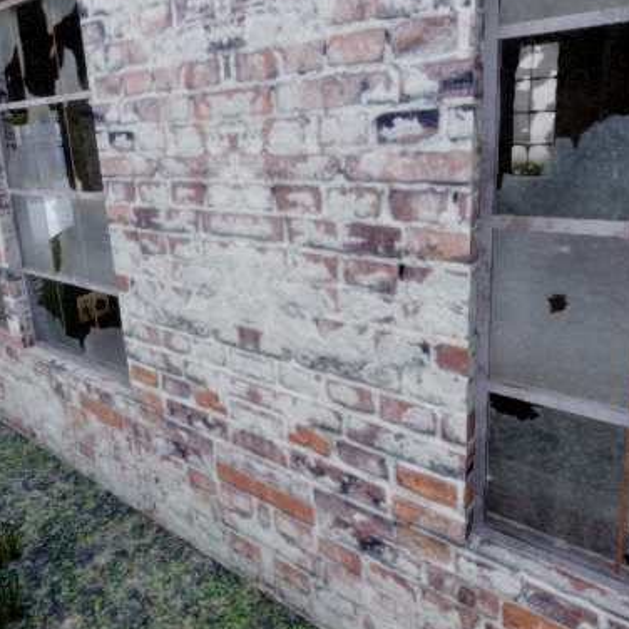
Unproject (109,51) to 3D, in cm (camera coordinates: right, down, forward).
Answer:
(-132, -170, 312)

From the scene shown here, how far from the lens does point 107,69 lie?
3.18m

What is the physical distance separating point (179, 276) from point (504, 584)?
2.37 m

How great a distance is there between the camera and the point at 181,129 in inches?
119

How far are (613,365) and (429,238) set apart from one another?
17.4ft

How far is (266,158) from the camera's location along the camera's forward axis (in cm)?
276

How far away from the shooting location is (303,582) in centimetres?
373

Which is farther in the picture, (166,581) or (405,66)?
(166,581)

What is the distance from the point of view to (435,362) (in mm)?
2649

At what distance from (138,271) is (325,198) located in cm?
169

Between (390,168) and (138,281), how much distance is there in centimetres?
211

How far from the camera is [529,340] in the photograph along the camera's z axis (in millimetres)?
7501

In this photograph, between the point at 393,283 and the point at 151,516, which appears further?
the point at 151,516

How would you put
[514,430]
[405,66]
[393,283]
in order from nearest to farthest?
[405,66] → [393,283] → [514,430]

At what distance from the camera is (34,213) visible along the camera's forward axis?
64.9ft

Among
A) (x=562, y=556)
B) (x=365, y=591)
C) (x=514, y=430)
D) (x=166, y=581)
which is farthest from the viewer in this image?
(x=514, y=430)

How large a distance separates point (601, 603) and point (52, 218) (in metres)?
19.8

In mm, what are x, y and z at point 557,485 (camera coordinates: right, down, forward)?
(1915, 1333, 4920)

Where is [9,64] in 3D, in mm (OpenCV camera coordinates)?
(-4264, -3490, 6569)

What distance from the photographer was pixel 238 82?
2.68m

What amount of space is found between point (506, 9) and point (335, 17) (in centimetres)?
321

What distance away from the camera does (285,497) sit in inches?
140

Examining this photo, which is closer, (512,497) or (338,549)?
(338,549)
